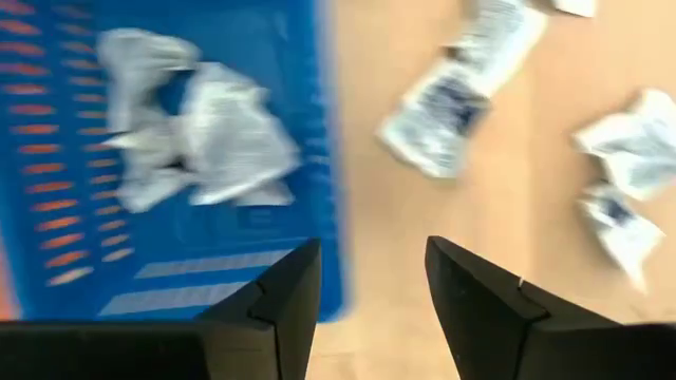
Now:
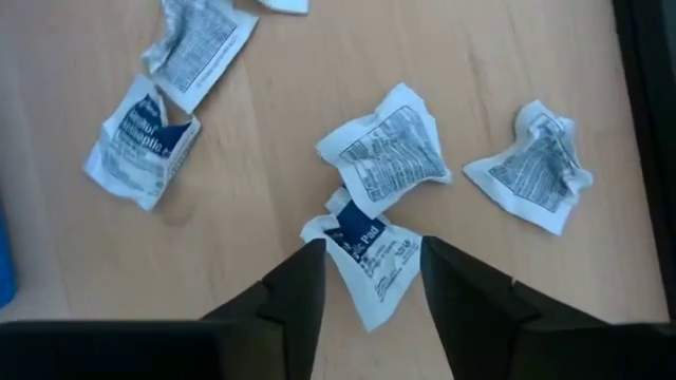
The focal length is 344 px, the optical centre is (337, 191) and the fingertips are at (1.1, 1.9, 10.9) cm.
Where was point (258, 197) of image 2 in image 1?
[522, 175]
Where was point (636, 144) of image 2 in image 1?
out of view
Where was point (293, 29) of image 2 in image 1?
[577, 30]
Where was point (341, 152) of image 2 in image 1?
[599, 142]
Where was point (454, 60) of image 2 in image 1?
out of view
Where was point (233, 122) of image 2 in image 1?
[513, 109]
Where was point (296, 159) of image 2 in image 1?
[557, 145]
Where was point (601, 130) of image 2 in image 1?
out of view
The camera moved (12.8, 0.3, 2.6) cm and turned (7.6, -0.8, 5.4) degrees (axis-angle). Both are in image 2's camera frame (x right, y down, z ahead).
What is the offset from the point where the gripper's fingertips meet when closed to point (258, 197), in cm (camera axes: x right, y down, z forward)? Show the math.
Match in image 1: (522, 175)
Lens distortion: small
Corrected for the turn = (522, 175) rotated by (-7.6, 0.8, -5.4) degrees = (528, 203)
Parallax in x = 528 - 258 = 270 px
Pixels from centre = 528 - 337 = 191 px
Depth = (focal length * move right - pixels from centre * move ahead) / parallax = (344 * 12.8 - 191 * 2.6) / 270 = (4403.2 - 496.6) / 270 = 3906.6 / 270 = 14.5 cm
Right of the camera = (x - centre x) * depth / focal length = (258 - 337) * 14.5 / 344 = -3.3 cm
Down from the camera = (y - centre y) * depth / focal length = (197 - 191) * 14.5 / 344 = 0.3 cm
Offset = (right, down, depth) - fingertips = (-3.3, 0.3, 14.5) - (1.1, 1.9, 10.9) = (-4.4, -1.6, 3.6) cm
Would the fingertips close on that exact spot? no
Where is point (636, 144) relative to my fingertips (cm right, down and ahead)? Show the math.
Match in image 1: out of view, so can't triangulate
Depth by eye ~ 14.5 cm
Right of the camera ~ 12.8 cm
Down from the camera ~ -2.0 cm
Offset = (right, down, depth) - fingertips = (12.8, -2.0, 14.5) - (1.1, 1.9, 10.9) = (11.7, -3.9, 3.6) cm
Would the fingertips close on that exact spot? no
